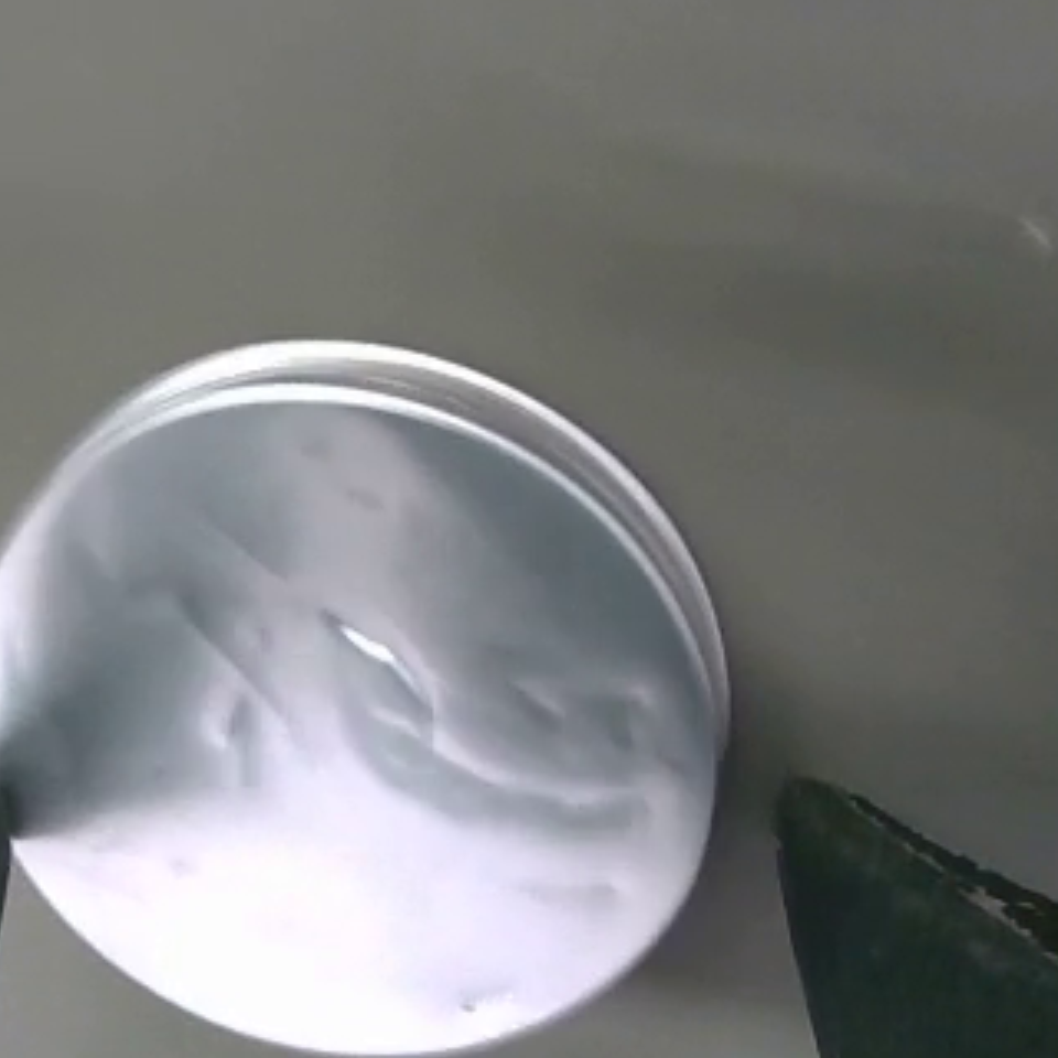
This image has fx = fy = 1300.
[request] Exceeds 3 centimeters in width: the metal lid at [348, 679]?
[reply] Yes.
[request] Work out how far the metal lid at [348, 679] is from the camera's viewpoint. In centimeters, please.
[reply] 14.1
